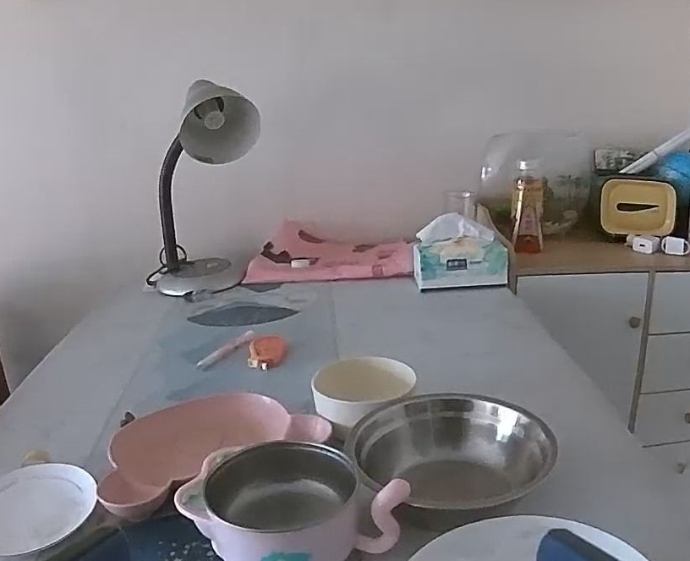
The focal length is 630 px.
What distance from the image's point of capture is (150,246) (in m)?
1.43

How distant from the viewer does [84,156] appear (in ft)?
4.45

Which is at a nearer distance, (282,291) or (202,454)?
(202,454)

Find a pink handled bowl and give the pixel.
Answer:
[295, 517]

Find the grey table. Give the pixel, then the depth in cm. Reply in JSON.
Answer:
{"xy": [519, 352], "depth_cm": 84.1}

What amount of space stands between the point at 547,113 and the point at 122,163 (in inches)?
38.53

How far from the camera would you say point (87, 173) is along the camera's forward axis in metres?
1.37

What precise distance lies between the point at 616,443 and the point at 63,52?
1.35m

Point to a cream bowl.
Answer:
(363, 388)

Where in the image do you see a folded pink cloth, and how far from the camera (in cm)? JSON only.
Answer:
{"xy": [329, 263], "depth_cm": 130.6}

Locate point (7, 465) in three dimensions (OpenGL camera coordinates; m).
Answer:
(-0.390, -0.200, -0.626)

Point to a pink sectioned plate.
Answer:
[198,445]

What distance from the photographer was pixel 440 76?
53.39 inches

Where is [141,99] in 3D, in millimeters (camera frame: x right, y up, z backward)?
(-450, 420, -1332)

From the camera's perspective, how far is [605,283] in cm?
114.0

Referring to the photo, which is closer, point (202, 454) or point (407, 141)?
point (202, 454)

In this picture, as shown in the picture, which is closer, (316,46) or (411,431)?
(411,431)

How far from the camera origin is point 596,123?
1.40 meters

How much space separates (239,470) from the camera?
1.651ft

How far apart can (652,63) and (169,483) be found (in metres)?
1.43

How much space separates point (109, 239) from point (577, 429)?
3.768 ft

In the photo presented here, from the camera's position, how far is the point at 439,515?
1.566 feet

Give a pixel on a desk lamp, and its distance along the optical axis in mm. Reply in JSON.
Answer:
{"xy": [220, 129], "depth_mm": 1076}
